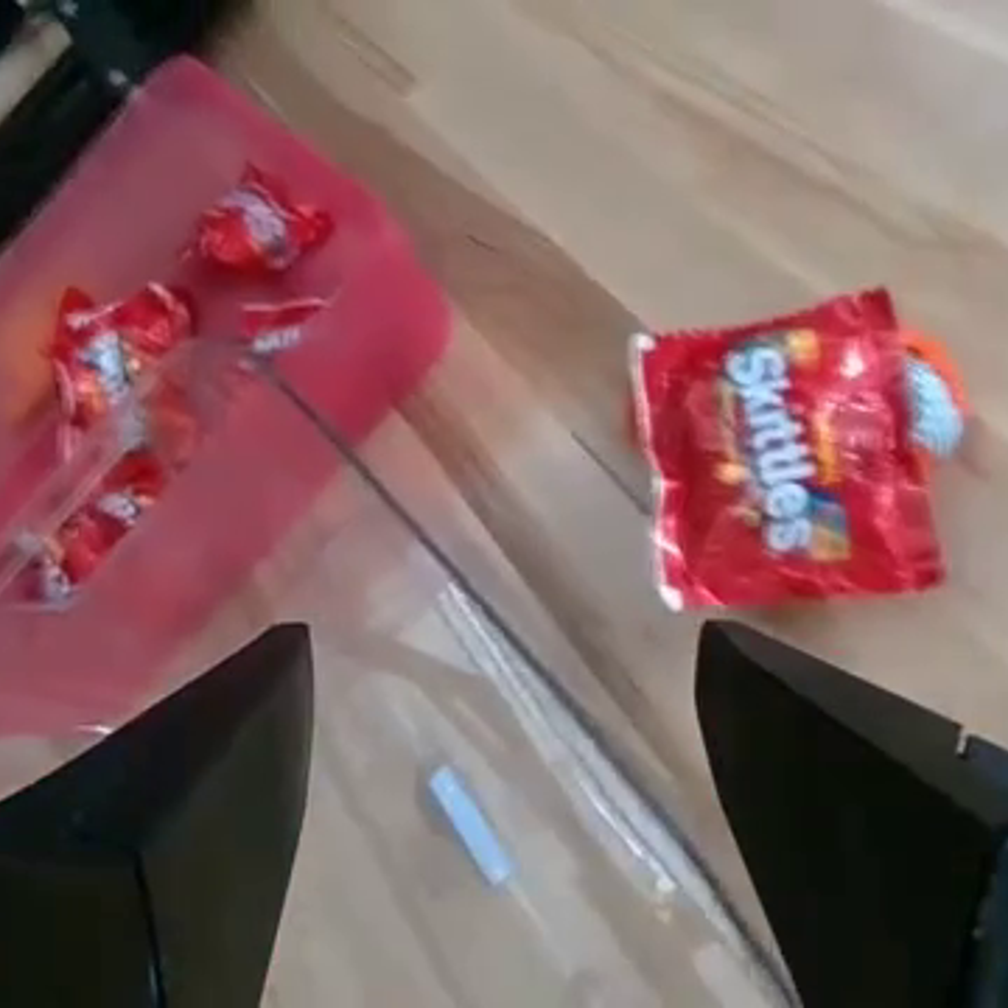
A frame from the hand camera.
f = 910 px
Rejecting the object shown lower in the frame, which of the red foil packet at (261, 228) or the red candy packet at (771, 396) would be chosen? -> The red foil packet
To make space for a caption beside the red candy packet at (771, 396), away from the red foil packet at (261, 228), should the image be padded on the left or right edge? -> Right
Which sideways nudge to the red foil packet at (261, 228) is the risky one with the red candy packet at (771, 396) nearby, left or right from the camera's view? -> Right
